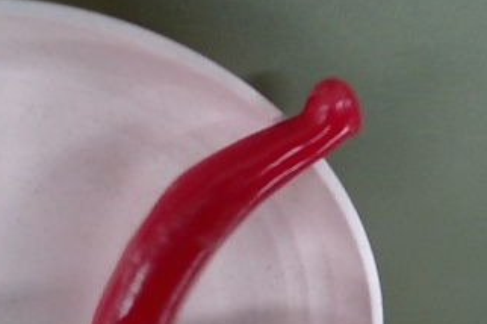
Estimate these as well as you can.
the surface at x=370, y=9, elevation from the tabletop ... 0 millimeters
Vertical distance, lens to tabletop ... 145 millimeters
